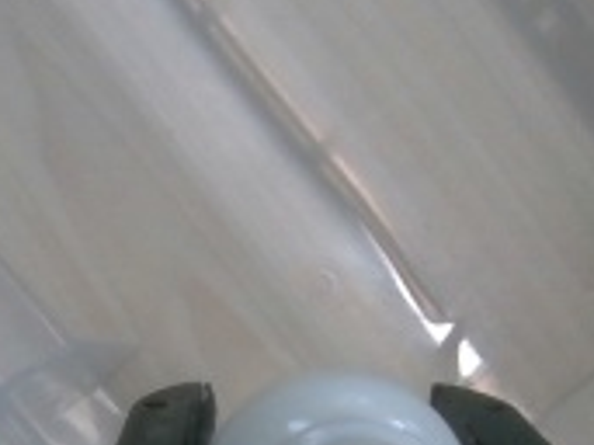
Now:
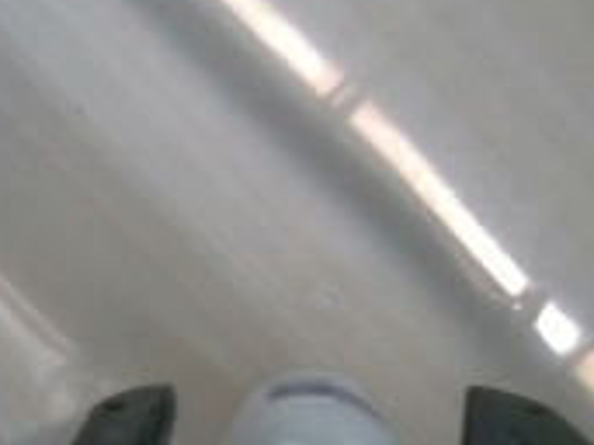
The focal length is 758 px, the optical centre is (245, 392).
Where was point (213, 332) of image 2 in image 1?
[245, 297]
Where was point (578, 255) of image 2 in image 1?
[496, 273]
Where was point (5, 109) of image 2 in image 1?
[117, 125]
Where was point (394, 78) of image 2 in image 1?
[386, 140]
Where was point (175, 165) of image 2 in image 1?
[232, 178]
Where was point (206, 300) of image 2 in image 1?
[242, 274]
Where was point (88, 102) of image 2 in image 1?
[177, 128]
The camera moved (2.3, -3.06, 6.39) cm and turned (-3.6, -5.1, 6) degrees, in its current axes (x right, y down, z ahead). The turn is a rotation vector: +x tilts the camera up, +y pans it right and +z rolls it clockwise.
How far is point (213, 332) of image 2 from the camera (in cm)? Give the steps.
Same point in image 1: (245, 297)
Lens distortion: small
Corrected for the turn = (245, 297) rotated by (3.6, 5.1, -6) degrees = (300, 245)
Parallax in x = 300 - 213 = 87 px
Pixels from centre = 300 - 245 = 55 px
Depth = (focal length * move right - pixels from centre * move ahead) / parallax = (758 * 2.3 - 55 * 6.39) / 87 = (1743.4 - 351.45) / 87 = 1391.95 / 87 = 16.0 cm
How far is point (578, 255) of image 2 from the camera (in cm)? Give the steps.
Same point in image 1: (496, 273)
Lens distortion: small
Corrected for the turn = (496, 273) rotated by (3.6, 5.1, -6) degrees = (560, 188)
Parallax in y = 188 - 255 = -67 px
Pixels from centre = 188 - 392 = -204 px
Depth = (focal length * move down - pixels from centre * move ahead) / parallax = (758 * (-3.06) - (-204) * 6.39) / (-67) = (-2319.48 - (-1303.56)) / (-67) = -1015.92 / (-67) = 15.2 cm
